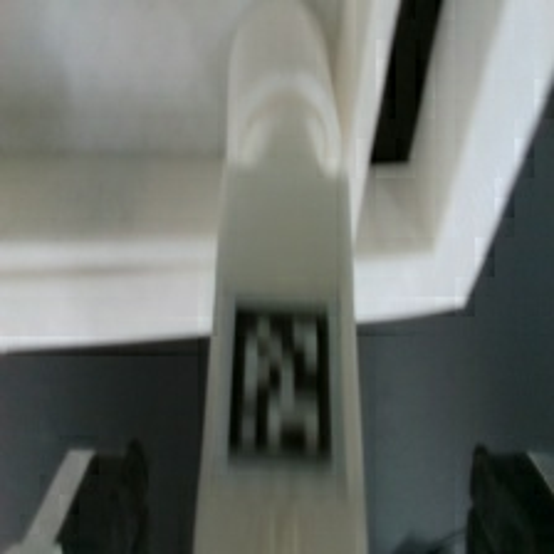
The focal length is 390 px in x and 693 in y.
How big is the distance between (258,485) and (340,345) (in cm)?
2.3

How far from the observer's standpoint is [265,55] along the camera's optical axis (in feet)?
0.353

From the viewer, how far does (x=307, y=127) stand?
4.21 inches

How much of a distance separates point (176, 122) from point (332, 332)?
0.078m

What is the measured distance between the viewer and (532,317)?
0.690 ft

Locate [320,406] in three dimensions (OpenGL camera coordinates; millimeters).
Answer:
(8, -15, -78)

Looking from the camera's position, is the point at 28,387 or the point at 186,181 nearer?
the point at 186,181

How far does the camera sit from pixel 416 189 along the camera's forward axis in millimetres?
149

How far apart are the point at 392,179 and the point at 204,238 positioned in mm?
74

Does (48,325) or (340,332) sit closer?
(340,332)

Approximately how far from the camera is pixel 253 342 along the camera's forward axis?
0.268 ft

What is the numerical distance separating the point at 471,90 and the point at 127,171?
110 mm

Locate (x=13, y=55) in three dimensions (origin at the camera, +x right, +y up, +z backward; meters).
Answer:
(-0.082, 0.037, -0.119)

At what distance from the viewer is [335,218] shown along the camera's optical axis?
9.1 cm

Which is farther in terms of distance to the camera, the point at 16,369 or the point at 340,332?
the point at 16,369

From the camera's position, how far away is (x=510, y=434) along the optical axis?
26.4cm

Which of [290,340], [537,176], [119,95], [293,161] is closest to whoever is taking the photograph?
[290,340]

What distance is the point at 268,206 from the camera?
91 mm

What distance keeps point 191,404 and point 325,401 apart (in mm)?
152

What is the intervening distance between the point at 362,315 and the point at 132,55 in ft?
0.312

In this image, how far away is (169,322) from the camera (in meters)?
0.139

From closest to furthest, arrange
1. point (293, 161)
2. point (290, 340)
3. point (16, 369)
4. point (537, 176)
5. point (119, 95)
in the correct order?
1. point (290, 340)
2. point (293, 161)
3. point (119, 95)
4. point (537, 176)
5. point (16, 369)

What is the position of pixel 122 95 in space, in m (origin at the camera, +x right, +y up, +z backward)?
(-0.052, 0.033, -0.128)
